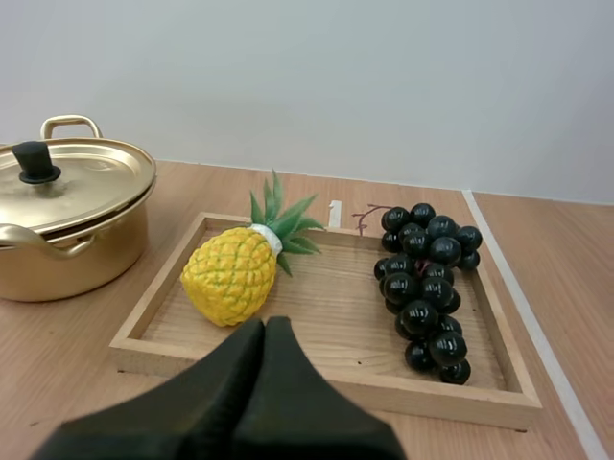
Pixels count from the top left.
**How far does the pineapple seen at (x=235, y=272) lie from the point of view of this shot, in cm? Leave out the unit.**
23.6

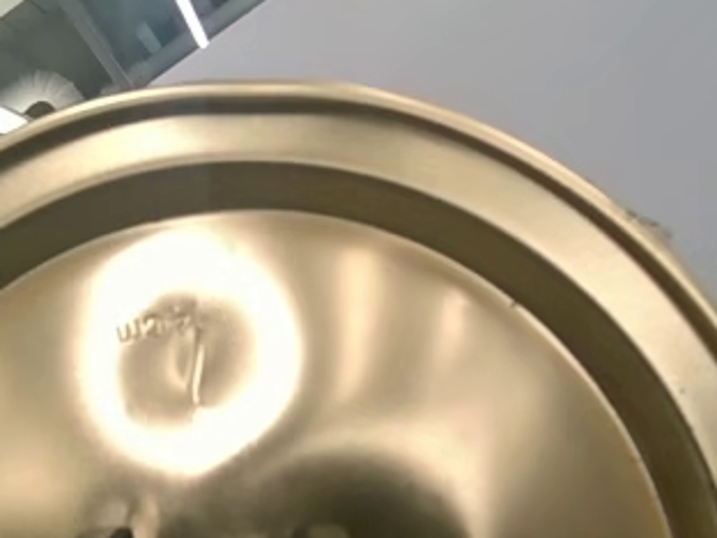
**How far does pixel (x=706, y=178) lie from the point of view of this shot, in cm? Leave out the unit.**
38.4

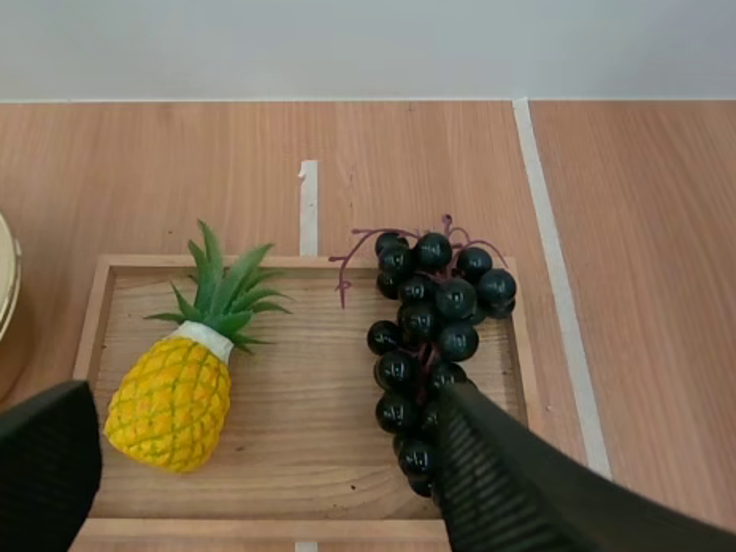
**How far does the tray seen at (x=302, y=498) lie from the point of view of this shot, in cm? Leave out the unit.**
33.4

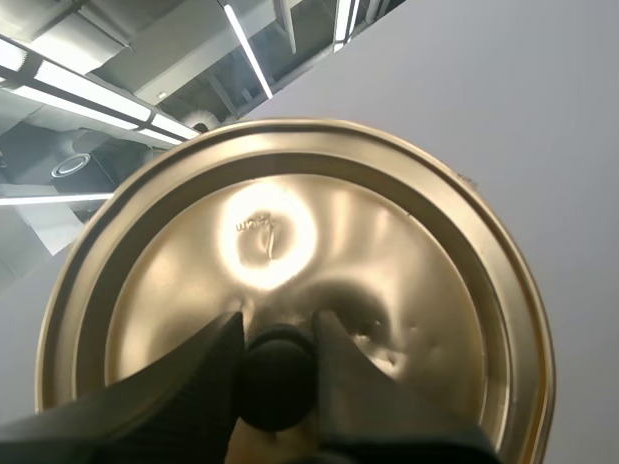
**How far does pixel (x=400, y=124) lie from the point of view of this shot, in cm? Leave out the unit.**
36.9

